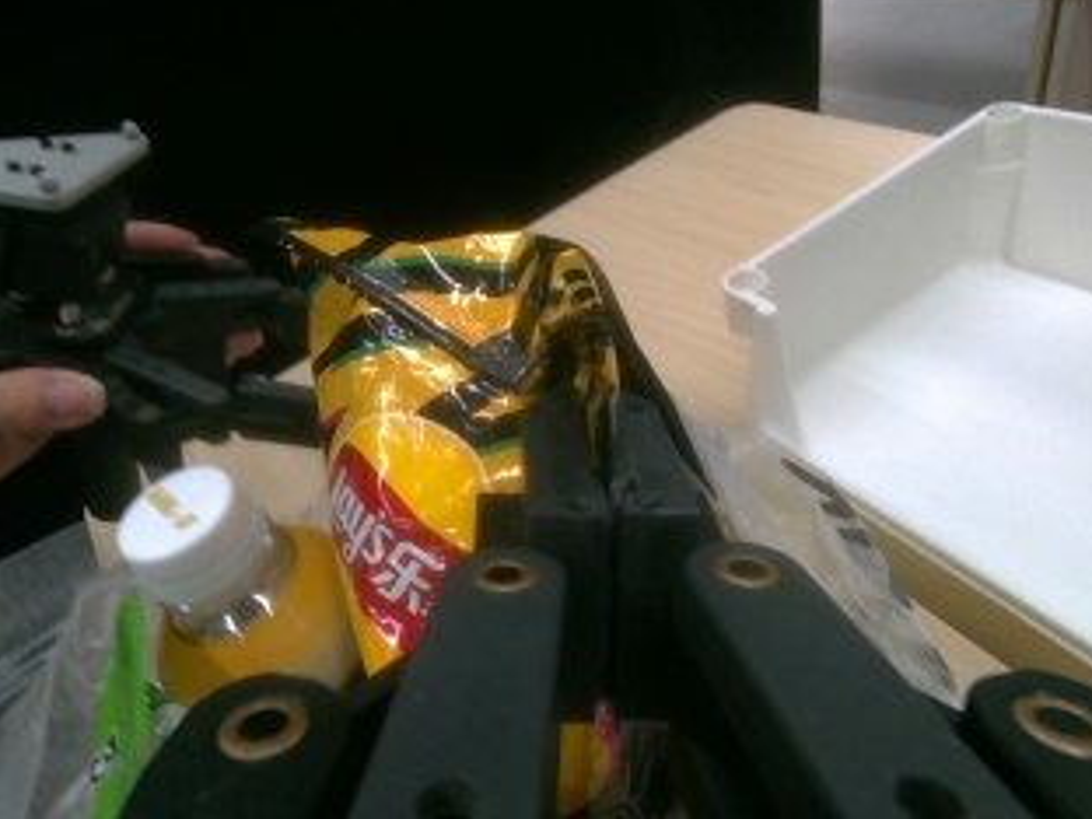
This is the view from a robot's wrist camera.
Looking at the white cap @ (190,530), how wide is it in millimeters? No need to be exact. -> 31 mm
The bottle @ (243,582) to the white cap @ (190,530), how far in millimeters? No need to be exact. -> Around 19 mm, point to point.
Depth reading at the white cap @ (190,530) in millimeters? No need to be exact. -> Maybe 167 mm.
